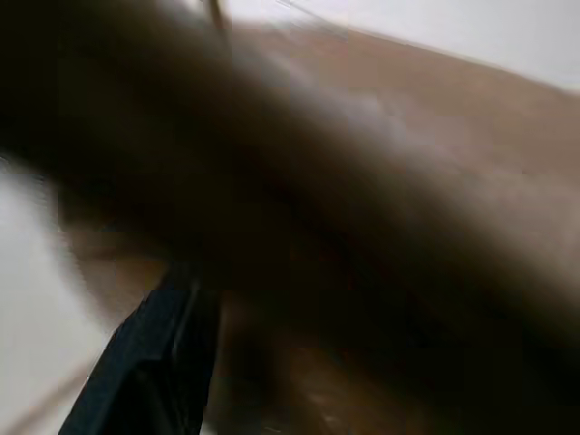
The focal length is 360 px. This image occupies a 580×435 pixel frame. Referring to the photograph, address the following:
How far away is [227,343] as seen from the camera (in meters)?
0.077

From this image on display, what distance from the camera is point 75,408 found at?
6.1 centimetres

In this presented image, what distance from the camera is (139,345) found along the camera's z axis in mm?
65

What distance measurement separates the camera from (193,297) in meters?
0.062

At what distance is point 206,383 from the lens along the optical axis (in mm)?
72

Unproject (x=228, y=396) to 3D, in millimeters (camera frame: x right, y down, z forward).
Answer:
(-13, 40, 80)

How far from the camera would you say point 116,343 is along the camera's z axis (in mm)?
69

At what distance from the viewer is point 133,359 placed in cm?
6.7

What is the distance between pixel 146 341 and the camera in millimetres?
66

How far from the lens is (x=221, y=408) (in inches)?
3.14
